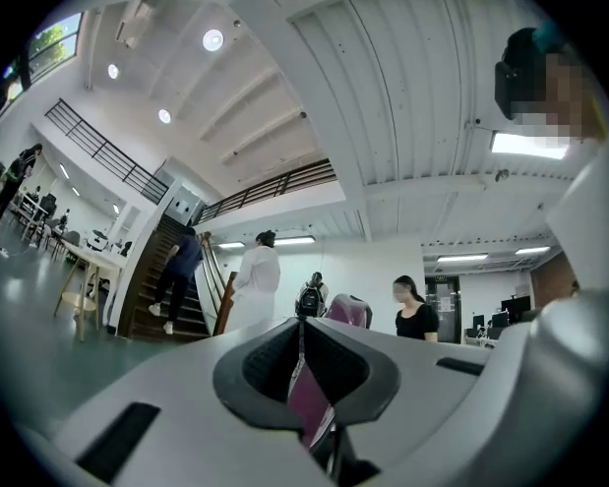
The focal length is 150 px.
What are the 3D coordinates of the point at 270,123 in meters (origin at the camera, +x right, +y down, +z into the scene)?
(-1.197, -4.276, 4.368)

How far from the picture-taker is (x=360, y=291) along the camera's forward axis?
2550 mm

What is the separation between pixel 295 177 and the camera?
305.1 cm

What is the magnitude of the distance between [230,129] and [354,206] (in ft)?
19.680

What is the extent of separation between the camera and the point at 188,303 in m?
2.229

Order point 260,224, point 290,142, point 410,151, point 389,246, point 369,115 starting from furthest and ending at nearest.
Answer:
point 290,142
point 260,224
point 389,246
point 410,151
point 369,115

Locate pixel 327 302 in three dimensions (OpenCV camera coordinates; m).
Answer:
(0.440, 1.143, 2.751)

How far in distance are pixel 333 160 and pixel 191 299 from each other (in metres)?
3.209

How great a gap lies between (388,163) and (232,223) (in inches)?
125.17

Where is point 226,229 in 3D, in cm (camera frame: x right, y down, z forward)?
(-196.1, -35.0, 348.9)

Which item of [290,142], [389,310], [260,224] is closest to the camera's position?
[389,310]

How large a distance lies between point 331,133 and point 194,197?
7939 mm

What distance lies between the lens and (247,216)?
2.994 meters

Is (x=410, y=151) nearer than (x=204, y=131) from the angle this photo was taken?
Yes

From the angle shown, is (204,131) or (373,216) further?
(204,131)

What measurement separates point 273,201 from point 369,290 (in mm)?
2439

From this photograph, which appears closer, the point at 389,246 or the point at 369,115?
the point at 369,115

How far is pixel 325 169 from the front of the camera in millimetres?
2699

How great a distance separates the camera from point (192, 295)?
2.431m

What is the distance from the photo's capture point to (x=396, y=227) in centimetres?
259.4

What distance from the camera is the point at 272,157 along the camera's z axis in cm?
564.2

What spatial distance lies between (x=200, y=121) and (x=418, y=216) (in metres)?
7.916

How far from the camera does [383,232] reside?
2831mm
